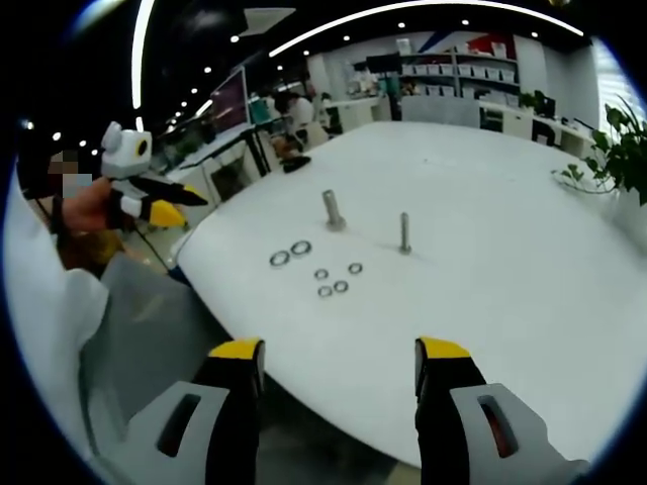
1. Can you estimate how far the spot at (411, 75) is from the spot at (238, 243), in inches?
216.5 in
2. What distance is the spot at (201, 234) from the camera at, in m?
0.489 m
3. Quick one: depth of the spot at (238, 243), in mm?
411 mm
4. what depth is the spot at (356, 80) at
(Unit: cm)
349.5 cm
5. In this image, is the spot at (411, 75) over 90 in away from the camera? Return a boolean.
true
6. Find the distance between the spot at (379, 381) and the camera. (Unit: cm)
16.9 cm
